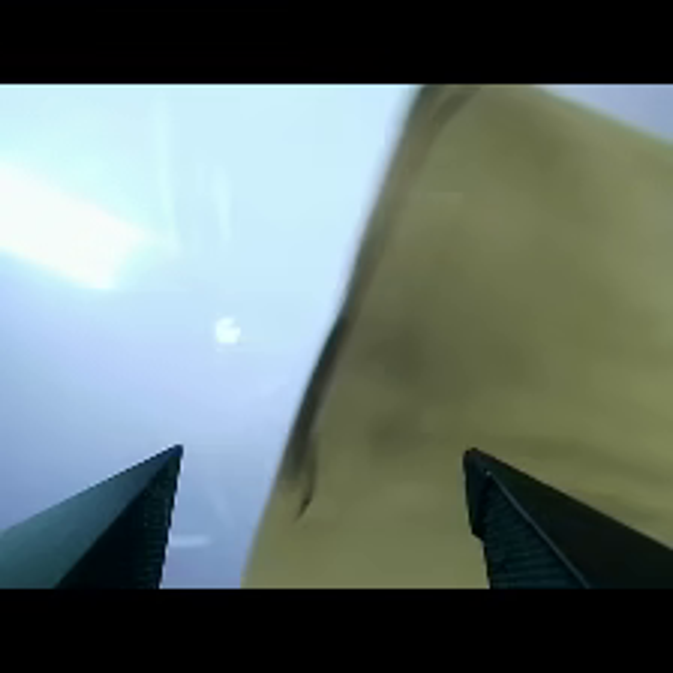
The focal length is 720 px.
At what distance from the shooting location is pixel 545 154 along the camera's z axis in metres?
0.250

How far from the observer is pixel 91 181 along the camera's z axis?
0.787 feet

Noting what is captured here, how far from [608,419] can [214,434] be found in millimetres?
154

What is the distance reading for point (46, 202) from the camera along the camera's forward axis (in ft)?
0.786

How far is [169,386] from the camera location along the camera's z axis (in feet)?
0.876

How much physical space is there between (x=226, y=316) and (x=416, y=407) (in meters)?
0.079

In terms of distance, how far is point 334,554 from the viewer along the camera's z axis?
0.956 ft

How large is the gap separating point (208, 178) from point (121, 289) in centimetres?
4.9

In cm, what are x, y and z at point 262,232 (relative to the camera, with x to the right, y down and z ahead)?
(-1.8, -4.0, 25.3)

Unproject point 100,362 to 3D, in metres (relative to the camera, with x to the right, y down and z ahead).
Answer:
(-0.077, 0.005, 0.260)

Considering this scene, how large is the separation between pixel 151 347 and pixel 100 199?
0.055 meters

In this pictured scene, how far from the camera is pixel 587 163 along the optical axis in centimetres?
25.3

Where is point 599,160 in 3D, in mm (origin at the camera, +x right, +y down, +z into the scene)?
(100, -66, 253)

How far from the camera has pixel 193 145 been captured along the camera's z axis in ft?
0.789

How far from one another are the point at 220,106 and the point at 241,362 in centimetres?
9.0

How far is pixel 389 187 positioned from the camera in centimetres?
25.2

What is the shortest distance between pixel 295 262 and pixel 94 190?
72 mm

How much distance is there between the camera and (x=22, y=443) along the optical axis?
0.873 ft
